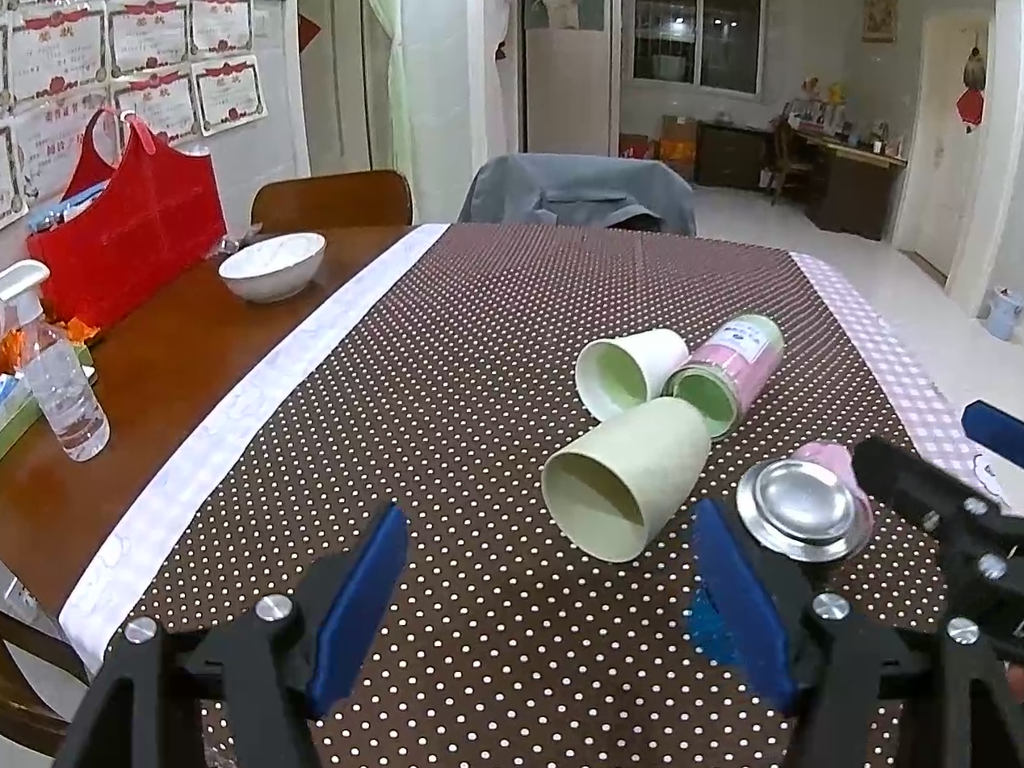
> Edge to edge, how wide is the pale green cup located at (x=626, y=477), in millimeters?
It's about 71 mm across.
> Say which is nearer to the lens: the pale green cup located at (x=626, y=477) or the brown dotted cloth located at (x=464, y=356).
The closer one is the pale green cup.
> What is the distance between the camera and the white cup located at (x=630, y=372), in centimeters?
Roughly 41.0 cm.
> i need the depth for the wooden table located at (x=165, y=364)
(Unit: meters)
Maybe 0.486 m.
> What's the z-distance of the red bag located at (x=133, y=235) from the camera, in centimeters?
The red bag located at (x=133, y=235) sits about 60.8 cm away.
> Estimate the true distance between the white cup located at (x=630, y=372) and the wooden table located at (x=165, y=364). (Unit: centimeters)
That's roughly 55.1 cm.
